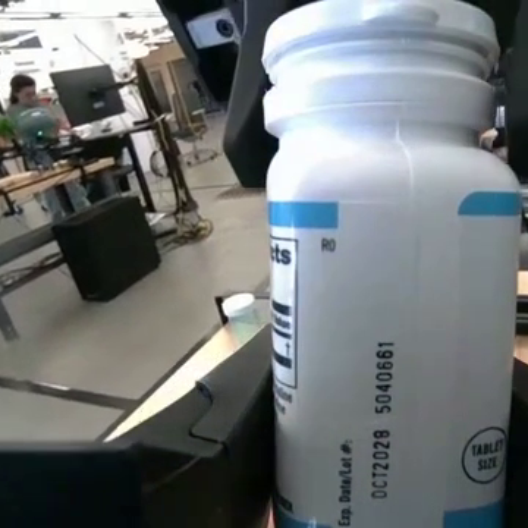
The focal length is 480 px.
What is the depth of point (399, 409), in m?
0.067
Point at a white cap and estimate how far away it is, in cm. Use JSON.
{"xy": [238, 302], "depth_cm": 38.8}
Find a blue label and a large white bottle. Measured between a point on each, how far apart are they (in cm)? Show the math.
Blue label: at (304, 214), depth ≈ 6.6 cm
Large white bottle: at (395, 200), depth ≈ 6.3 cm
Offset in the image plane ≈ 1.2 cm
Depth offset = 6.6 - 6.3 = 0.3 cm
Total distance = sqrt(offset in the image plane^2 + depth offset^2) = sqrt(1.2^2 + 0.3^2) = 1.2 cm
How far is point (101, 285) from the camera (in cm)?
311.3
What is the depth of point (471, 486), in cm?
7.0
